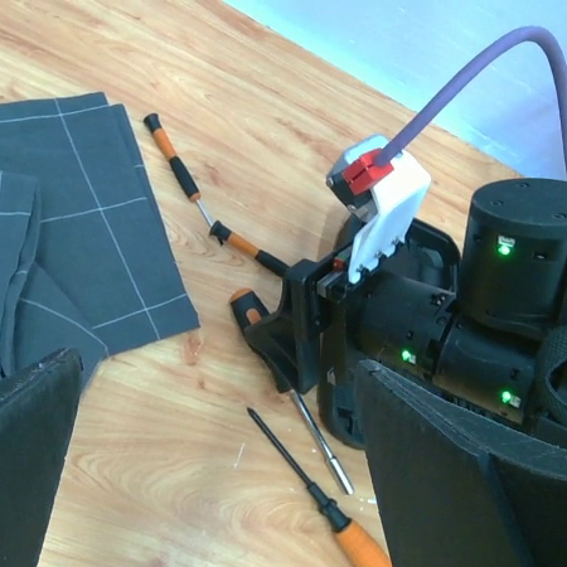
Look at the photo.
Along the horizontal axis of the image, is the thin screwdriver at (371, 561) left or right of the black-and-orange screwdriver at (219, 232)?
Right

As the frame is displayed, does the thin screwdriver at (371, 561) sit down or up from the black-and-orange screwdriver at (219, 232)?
Down

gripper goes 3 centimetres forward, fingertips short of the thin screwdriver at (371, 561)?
No

